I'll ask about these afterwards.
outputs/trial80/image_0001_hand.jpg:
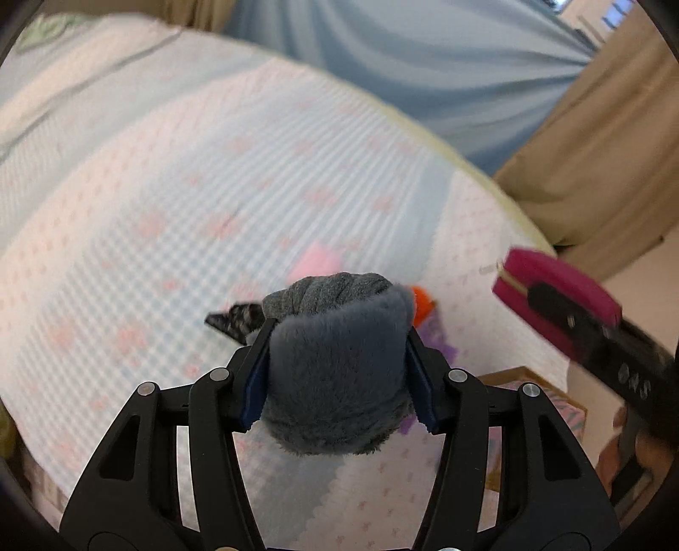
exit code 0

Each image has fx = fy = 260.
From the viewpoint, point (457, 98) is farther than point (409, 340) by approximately five hundred thirty-eight millimetres.
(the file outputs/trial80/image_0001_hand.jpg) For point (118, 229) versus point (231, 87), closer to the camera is point (118, 229).
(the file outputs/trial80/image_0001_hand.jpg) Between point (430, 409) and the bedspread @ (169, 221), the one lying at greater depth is the bedspread @ (169, 221).
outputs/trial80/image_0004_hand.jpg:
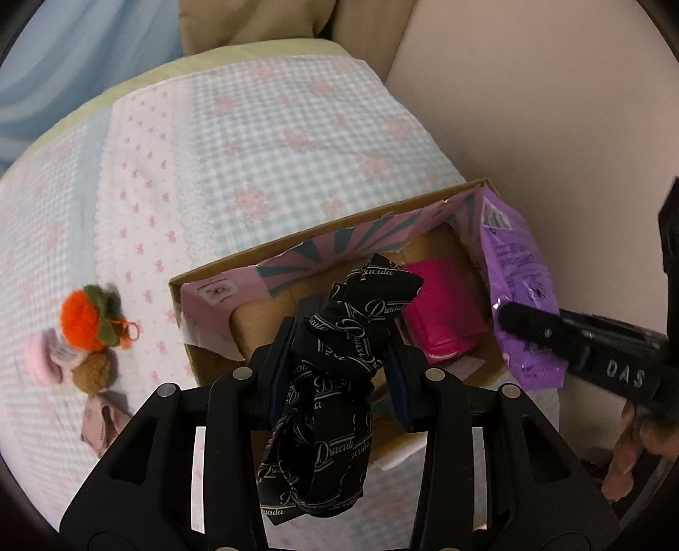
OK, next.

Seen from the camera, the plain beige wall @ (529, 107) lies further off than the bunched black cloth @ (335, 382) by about two hundred three millimetres.
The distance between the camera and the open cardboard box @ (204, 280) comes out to one hundred seventy-five millimetres.
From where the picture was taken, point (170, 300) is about two hundred fifty-two millimetres away.
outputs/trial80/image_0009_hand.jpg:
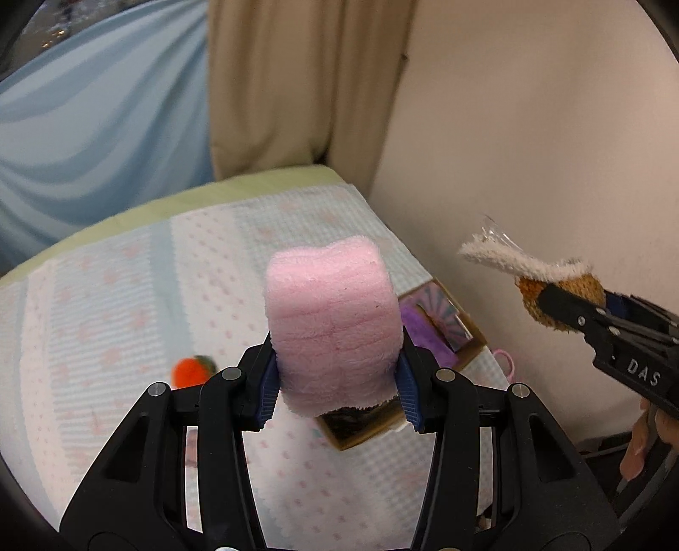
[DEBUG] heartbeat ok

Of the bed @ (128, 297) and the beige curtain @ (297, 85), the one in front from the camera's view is the bed.
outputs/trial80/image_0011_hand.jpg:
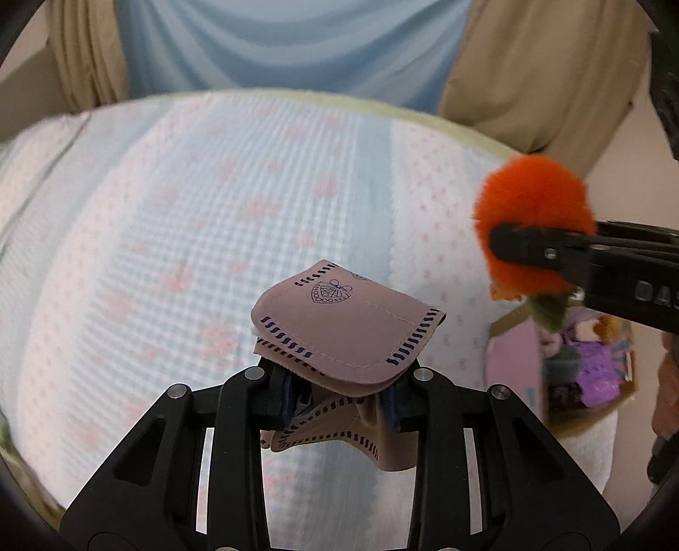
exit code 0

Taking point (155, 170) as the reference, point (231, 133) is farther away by seventy-nine millimetres.
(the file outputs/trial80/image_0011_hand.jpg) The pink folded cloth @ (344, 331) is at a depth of ninety-one millimetres.
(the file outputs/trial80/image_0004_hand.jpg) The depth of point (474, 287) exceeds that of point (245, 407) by two hundred eleven millimetres.
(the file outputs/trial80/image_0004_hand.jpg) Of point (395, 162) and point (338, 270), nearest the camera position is point (338, 270).
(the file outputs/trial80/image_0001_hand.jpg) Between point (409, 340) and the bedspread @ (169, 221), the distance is three hundred seventy-two millimetres.
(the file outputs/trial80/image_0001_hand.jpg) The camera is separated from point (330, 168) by four hundred eighty-six millimetres.
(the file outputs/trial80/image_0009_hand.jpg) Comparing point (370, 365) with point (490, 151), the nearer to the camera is point (370, 365).
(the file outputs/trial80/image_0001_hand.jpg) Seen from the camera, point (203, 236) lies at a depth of three hundred thirty-five millimetres.
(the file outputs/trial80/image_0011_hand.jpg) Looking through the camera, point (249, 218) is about three hundred eighty-three millimetres away.
